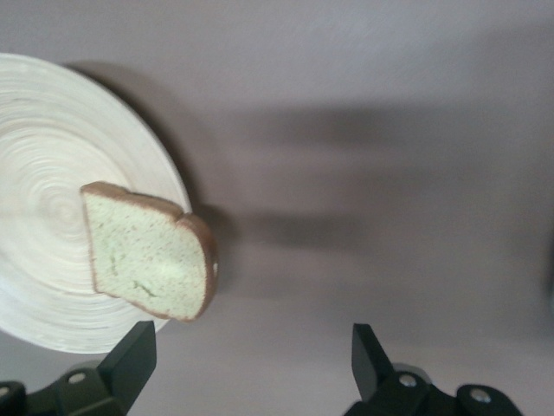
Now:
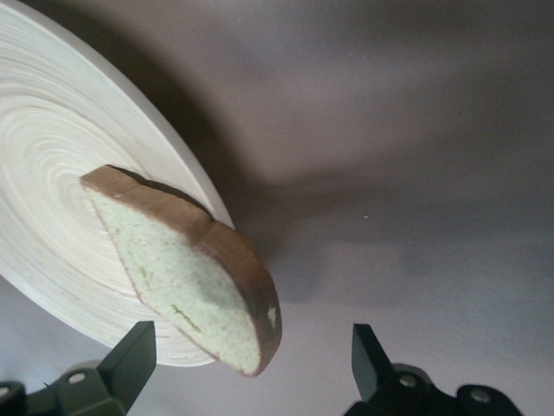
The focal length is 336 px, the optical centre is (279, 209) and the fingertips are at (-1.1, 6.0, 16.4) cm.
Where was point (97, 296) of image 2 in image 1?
[38, 297]
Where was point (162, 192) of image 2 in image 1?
[148, 197]
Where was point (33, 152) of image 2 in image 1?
[29, 167]
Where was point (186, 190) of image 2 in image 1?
[166, 197]
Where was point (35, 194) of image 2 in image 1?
[12, 202]
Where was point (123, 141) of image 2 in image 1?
[123, 164]
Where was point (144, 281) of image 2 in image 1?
[111, 266]
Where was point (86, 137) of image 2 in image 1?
[90, 162]
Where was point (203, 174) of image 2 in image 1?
[184, 188]
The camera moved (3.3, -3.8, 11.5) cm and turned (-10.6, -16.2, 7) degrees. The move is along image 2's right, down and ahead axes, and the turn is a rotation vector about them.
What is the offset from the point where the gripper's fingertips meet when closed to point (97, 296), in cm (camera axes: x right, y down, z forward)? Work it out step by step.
Same point in image 1: (38, 297)
Lens distortion: small
Corrected for the turn = (38, 297) rotated by (10.6, 16.2, -7) degrees = (172, 244)
Disparity in x = 172 − 97 = 75 px
Pixels from centre = 172 − 279 = -107 px
Depth = (focal length × move right − pixels from centre × move ahead) ÷ disparity = (336 × 3.3 − (-107) × 11.5) ÷ 75 = (1108.8 − (-1230.5)) ÷ 75 = 2339.3 ÷ 75 = 31.2 cm
Right of the camera ≈ -17.1 cm
Down from the camera ≈ 8.2 cm
From the fingertips = (right, down, depth) − fingertips = (-17.1, 8.2, 31.2) − (-1.1, 6.0, 16.4) = (-16.0, 2.2, 14.8) cm
Between the fingers? no
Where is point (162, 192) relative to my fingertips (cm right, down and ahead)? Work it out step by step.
Same point in image 1: (148, 197)
Lens distortion: small
Corrected for the turn = (148, 197) rotated by (10.6, 16.2, -7) degrees = (243, 146)
Disparity in x = 243 − 162 = 81 px
Pixels from centre = 243 − 279 = -36 px
Depth = (focal length × move right − pixels from centre × move ahead) ÷ disparity = (336 × 3.3 − (-36) × 11.5) ÷ 81 = (1108.8 − (-414)) ÷ 81 = 1522.8 ÷ 81 = 18.8 cm
Right of the camera = (x − centre x) × depth ÷ focal length = (162 − 279) × 18.8 ÷ 336 = -6.5 cm
Down from the camera = (y − centre y) × depth ÷ focal length = (192 − 209) × 18.8 ÷ 336 = -1.0 cm
From the fingertips = (right, down, depth) − fingertips = (-6.5, -1.0, 18.8) − (-1.1, 6.0, 16.4) = (-5.4, -7.0, 2.4) cm
Between the fingers? no
